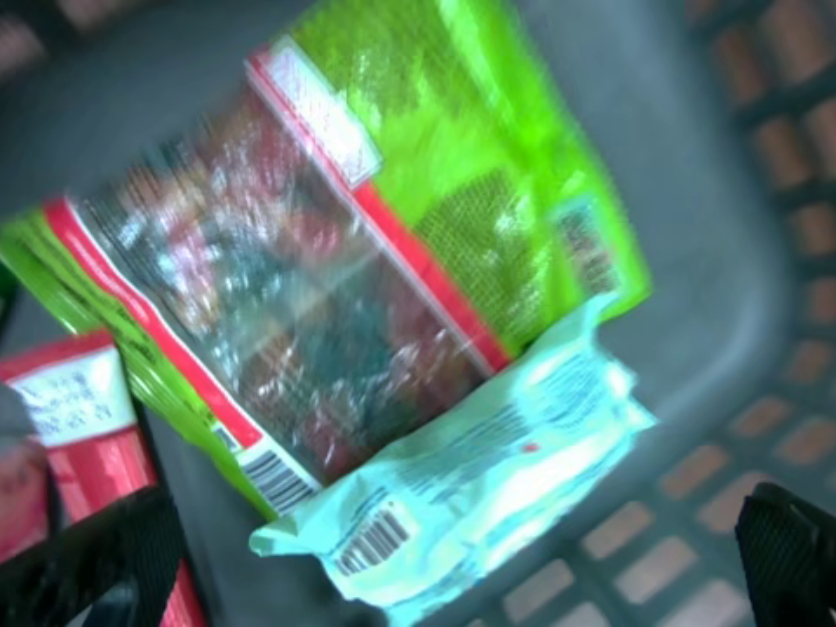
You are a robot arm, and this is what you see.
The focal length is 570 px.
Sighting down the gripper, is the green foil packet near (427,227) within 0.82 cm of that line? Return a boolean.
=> false
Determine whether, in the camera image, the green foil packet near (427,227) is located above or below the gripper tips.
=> In the camera image, the green foil packet near (427,227) is above the gripper tips.
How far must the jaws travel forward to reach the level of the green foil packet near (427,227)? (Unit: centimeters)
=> I'd say 11.4 cm.
